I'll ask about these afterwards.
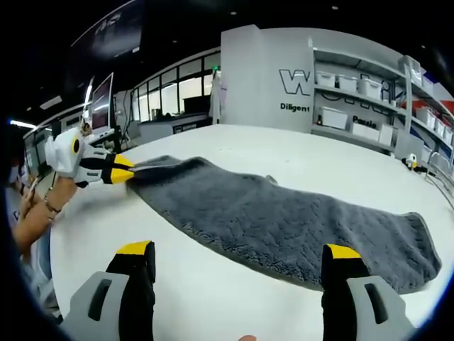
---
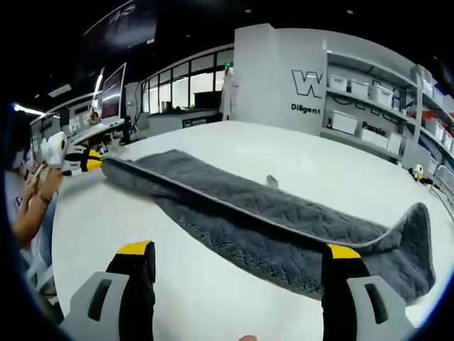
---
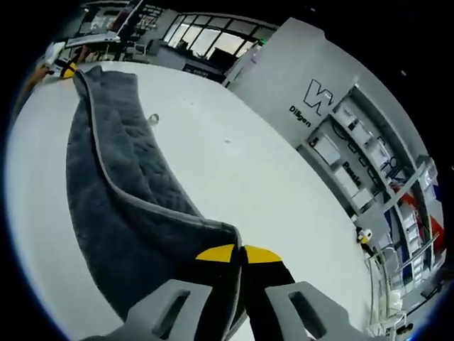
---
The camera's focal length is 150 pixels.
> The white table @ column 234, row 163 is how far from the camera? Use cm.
33.6
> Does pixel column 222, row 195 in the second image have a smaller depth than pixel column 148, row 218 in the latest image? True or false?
False.
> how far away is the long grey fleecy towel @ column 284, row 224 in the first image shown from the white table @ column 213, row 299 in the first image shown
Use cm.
12.7
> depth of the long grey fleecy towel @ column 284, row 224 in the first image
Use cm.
18.4
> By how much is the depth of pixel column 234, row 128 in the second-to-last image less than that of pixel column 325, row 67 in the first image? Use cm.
73.9
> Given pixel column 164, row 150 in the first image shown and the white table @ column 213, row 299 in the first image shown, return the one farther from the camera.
pixel column 164, row 150 in the first image shown
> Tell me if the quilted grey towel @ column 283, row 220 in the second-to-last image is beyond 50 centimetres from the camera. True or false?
False.
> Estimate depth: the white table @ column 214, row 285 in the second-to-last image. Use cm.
12.2
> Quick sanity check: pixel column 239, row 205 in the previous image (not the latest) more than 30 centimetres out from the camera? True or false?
False.
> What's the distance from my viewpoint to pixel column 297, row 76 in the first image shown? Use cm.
193.6
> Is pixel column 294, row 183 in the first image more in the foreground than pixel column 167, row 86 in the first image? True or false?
True.
